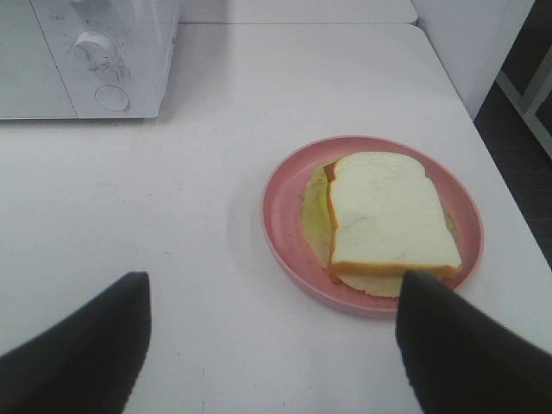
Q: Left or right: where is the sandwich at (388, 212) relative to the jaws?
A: Right.
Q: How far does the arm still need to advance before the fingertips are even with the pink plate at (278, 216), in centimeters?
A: ~29.3cm.
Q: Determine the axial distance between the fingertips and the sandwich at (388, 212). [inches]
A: ~9.9in.
